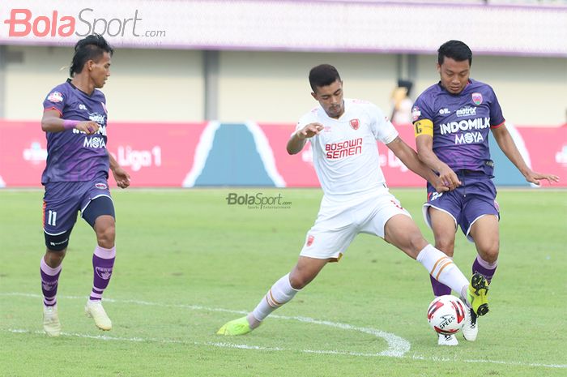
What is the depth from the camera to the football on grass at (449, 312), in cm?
1585.9
